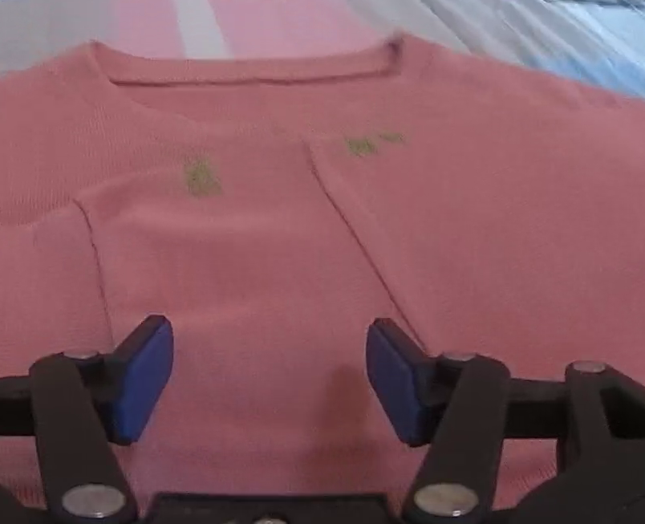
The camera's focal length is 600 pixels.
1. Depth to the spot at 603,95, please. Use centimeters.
34.9 cm.
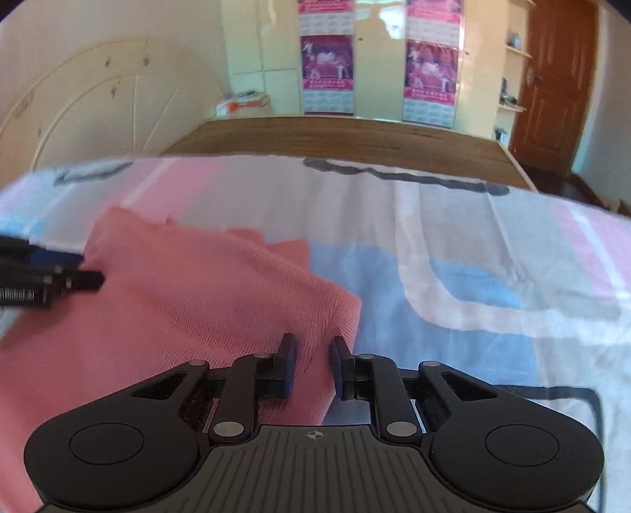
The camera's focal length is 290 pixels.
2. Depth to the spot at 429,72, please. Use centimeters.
164.9 cm.
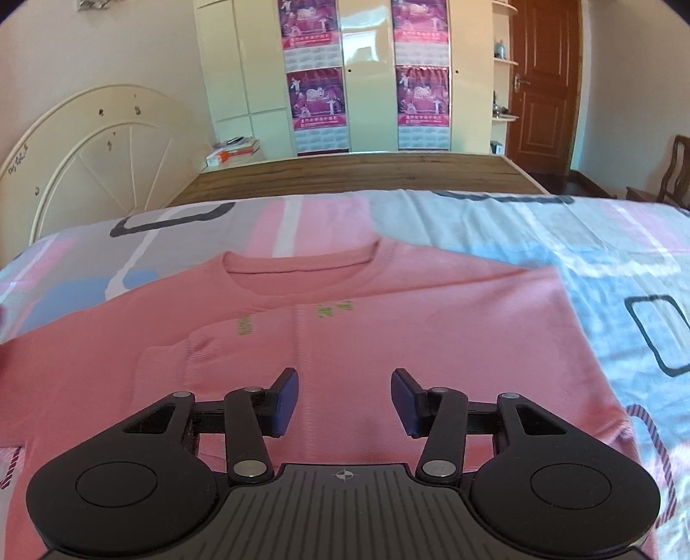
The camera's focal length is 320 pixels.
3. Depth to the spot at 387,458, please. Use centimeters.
18.2 cm.
